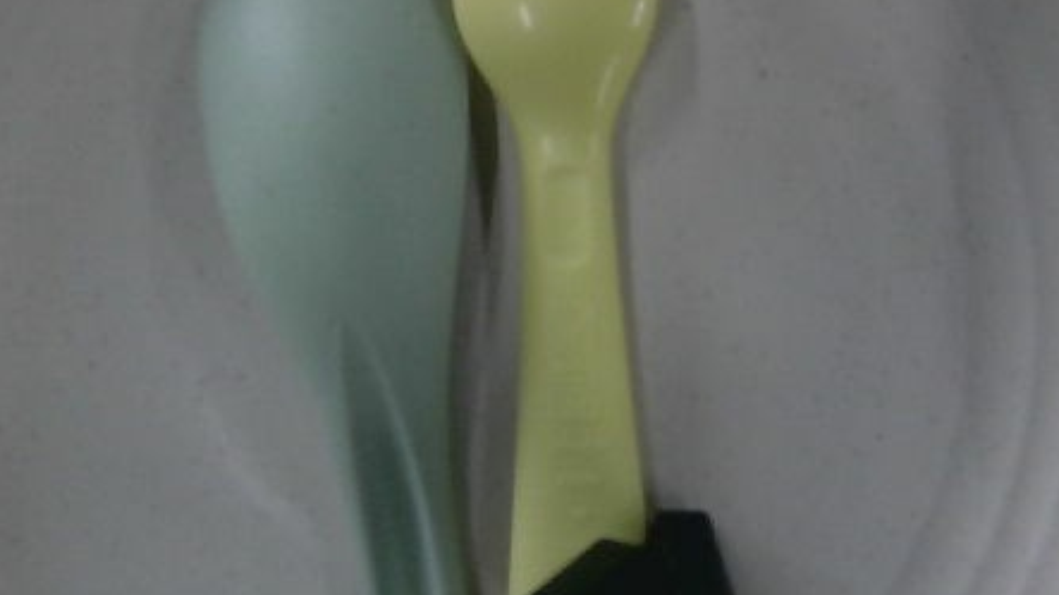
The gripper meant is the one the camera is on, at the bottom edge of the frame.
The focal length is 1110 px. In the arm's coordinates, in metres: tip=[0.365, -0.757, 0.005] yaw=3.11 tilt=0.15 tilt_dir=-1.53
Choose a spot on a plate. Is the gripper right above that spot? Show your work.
Plate: at (931, 204)
Going straight down, the gripper lands at: (635, 583)
Error right in the image ≈ 0.042 m
Error up in the image ≈ 0.053 m
Image right, in the arm's axes = (cos(yaw), sin(yaw)) = (cos(3.11), sin(3.11)) = (-1.000, 0.032)
Image up, in the arm's axes = (-sin(yaw), cos(yaw)) = (-0.032, -1.000)
Move = error right × image right + error up × image up = 0.042 × (-1.000, 0.032) + 0.053 × (-0.032, -1.000) = (-0.044, -0.052) m
Target = tip + move = (0.365, -0.757) + (-0.044, -0.052) = (0.321, -0.809) m
Length of the move = √((-0.044)² + (-0.052)²) = 0.068 m
Lined up (within 0.02 m)? 0.068 ≥ 0.02, so no
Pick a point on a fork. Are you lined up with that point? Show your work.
Fork: at (558, 84)
Going straight down, the gripper lands at: (635, 583)
Error right in the image ≈ -0.009 m
Error up in the image ≈ 0.070 m
Image right, in the arm's axes = (cos(yaw), sin(yaw)) = (cos(3.11), sin(3.11)) = (-1.000, 0.032)
Image up, in the arm's axes = (-sin(yaw), cos(yaw)) = (-0.032, -1.000)
Move = error right × image right + error up × image up = -0.009 × (-1.000, 0.032) + 0.070 × (-0.032, -1.000) = (0.007, -0.070) m
Target = tip + move = (0.365, -0.757) + (0.007, -0.070) = (0.372, -0.827) m
Length of the move = √(0.007² + (-0.070)²) = 0.070 m
Lined up (within 0.02 m)? 0.070 ≥ 0.02, so no
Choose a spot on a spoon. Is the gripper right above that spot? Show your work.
Spoon: at (333, 156)
Going straight down, the gripper lands at: (635, 583)
Error right in the image ≈ -0.038 m
Error up in the image ≈ 0.061 m
Image right, in the arm's axes = (cos(yaw), sin(yaw)) = (cos(3.11), sin(3.11)) = (-1.000, 0.032)
Image up, in the arm's axes = (-sin(yaw), cos(yaw)) = (-0.032, -1.000)
Move = error right × image right + error up × image up = -0.038 × (-1.000, 0.032) + 0.061 × (-0.032, -1.000) = (0.036, -0.062) m
Target = tip + move = (0.365, -0.757) + (0.036, -0.062) = (0.401, -0.819) m
Length of the move = √(0.036² + (-0.062)²) = 0.072 m
Lined up (within 0.02 m)? 0.072 ≥ 0.02, so no
